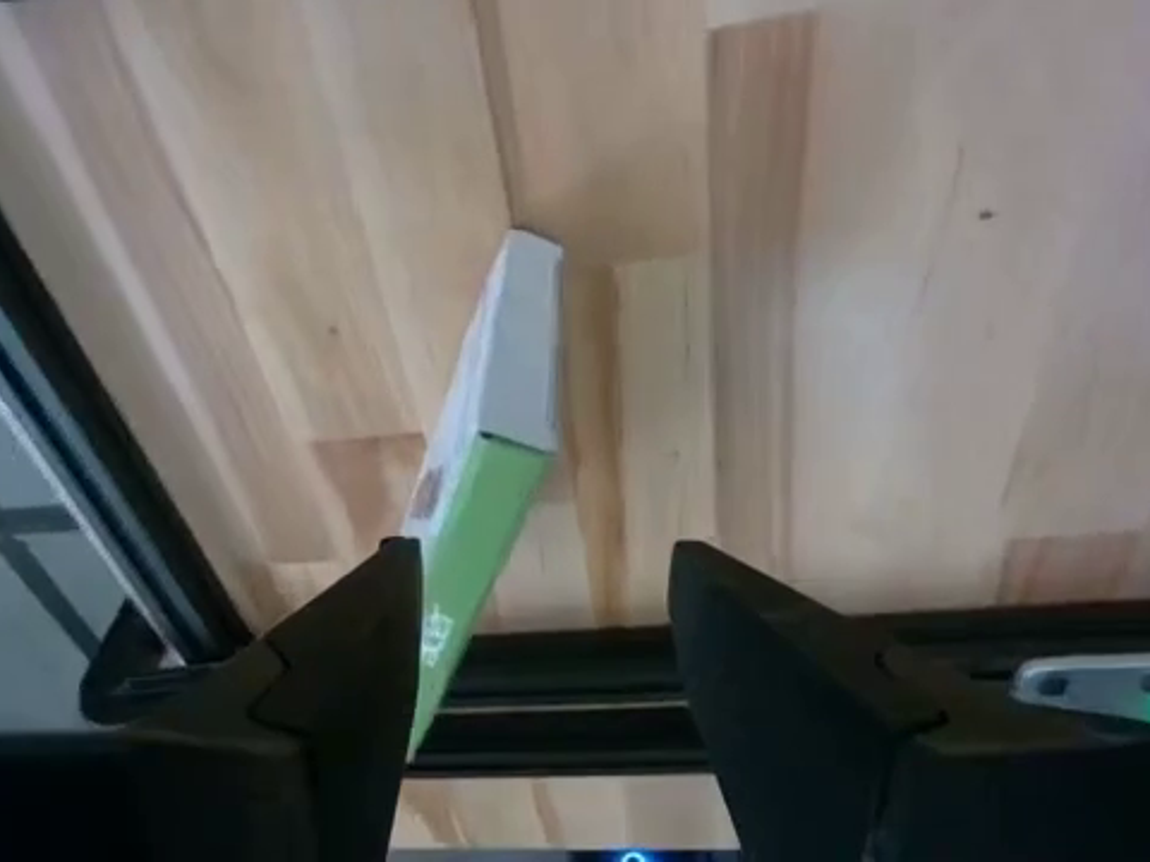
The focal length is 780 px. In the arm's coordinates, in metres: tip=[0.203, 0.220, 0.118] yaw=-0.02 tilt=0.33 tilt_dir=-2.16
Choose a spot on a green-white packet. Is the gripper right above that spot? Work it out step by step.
Green-white packet: at (489, 444)
Where the gripper would land: (572, 429)
Gap right in the picture ≈ -0.013 m
Gap up in the picture ≈ 0.003 m
Picture right, in the arm's axes = (cos(yaw), sin(yaw)) = (cos(-0.02), sin(-0.02)) = (1.000, -0.020)
Picture up, in the arm's axes = (-sin(yaw), cos(yaw)) = (0.020, 1.000)
Move = gap right × picture right + gap up × picture up = -0.013 × (1.000, -0.020) + 0.003 × (0.020, 1.000) = (-0.013, 0.003) m
New position = tip + move = (0.203, 0.220) + (-0.013, 0.003) = (0.190, 0.223) m
Length of the move = √((-0.013)² + 0.003²) = 0.013 m
Lined up (within 0.02 m)? 0.013 < 0.02, so yes
